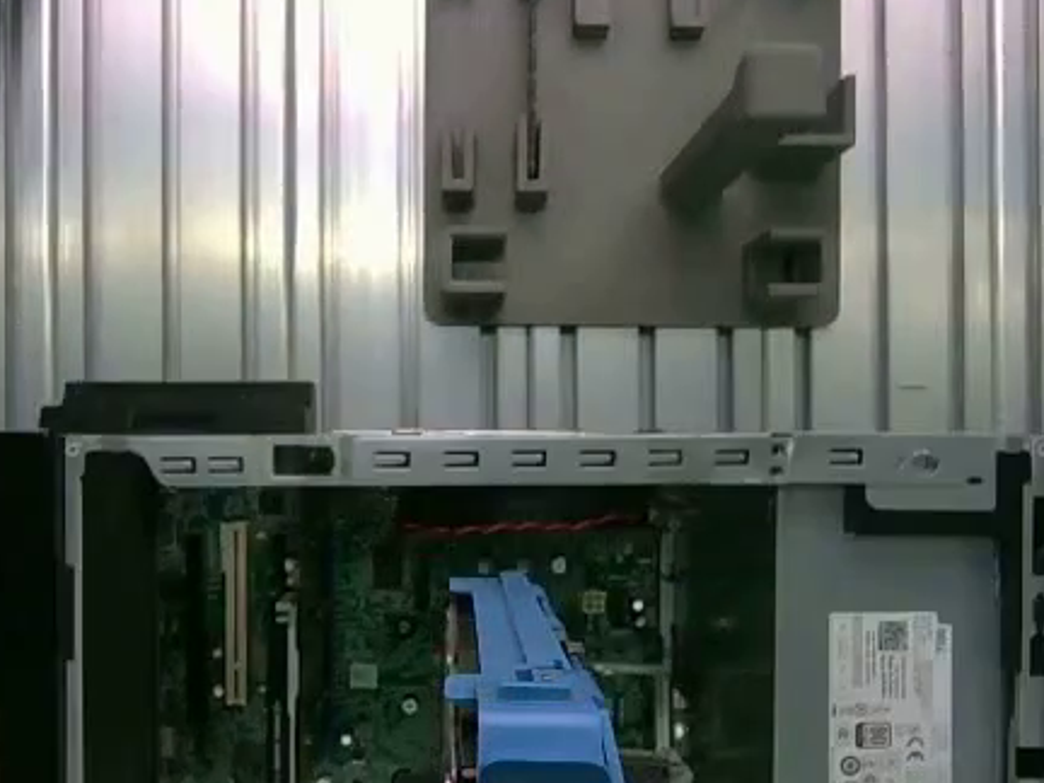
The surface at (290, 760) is 86 millimeters above the tabletop.
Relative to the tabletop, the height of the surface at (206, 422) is 150 millimeters.
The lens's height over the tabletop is 482 millimeters.
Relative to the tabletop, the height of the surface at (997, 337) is 0 millimeters.
